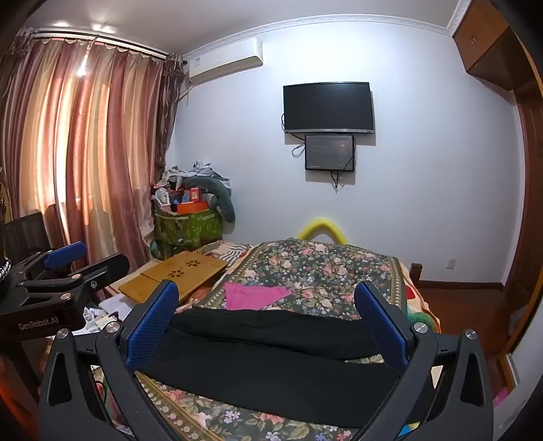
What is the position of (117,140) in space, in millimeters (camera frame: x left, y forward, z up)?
(1339, 1440, 766)

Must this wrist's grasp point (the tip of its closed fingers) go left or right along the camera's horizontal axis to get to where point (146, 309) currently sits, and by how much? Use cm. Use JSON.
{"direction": "left", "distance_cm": 5.7}

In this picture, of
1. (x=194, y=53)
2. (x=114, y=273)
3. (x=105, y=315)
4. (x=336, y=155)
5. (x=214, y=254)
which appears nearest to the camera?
(x=114, y=273)

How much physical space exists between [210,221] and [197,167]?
22.70 inches

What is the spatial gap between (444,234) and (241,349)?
6.029 feet

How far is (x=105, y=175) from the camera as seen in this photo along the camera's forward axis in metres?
1.374

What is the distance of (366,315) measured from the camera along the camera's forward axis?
3.78 inches

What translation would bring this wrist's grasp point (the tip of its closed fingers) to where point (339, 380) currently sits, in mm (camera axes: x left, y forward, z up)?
(-146, 181, -270)

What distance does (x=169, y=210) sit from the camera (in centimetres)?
180.1

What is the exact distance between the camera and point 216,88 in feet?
5.997

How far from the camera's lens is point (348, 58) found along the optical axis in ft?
4.151

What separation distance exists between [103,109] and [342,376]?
88.81 inches

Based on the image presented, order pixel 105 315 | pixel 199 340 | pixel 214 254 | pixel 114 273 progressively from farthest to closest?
1. pixel 214 254
2. pixel 105 315
3. pixel 199 340
4. pixel 114 273

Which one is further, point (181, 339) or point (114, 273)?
point (181, 339)

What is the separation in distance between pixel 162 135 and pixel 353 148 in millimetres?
1910

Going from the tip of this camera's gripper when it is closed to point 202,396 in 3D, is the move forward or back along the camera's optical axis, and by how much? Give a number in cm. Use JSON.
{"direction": "forward", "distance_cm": 13.9}

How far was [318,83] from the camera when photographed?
1388 mm

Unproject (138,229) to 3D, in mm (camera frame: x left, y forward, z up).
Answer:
(1173, 1693, -35)

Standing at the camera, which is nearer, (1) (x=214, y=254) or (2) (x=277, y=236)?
(1) (x=214, y=254)

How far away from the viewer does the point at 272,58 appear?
151.8 centimetres

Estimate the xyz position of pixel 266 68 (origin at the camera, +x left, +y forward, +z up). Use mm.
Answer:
(-13, 1568, 1481)

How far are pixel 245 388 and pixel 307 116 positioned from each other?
172.7cm

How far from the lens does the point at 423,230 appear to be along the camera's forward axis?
54.84 inches

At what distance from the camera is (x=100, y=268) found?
0.346 ft

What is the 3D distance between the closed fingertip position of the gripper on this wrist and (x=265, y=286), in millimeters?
750

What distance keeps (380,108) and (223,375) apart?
1.865 meters

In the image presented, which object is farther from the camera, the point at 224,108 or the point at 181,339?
the point at 224,108
